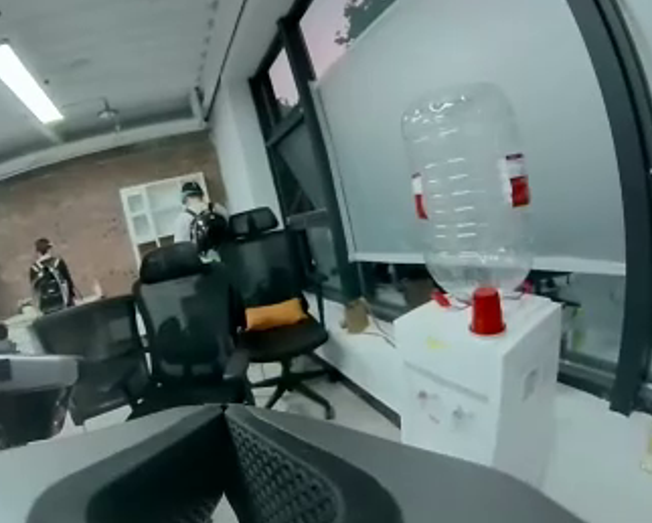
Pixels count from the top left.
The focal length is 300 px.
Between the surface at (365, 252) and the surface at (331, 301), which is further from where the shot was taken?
surface at (331, 301)

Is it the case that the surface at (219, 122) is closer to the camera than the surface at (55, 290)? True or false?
False.

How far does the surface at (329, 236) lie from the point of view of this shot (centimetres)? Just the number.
248

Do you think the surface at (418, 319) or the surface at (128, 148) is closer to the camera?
surface at (418, 319)

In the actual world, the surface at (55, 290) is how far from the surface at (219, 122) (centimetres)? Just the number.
255

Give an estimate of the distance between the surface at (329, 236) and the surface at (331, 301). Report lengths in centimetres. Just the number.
54

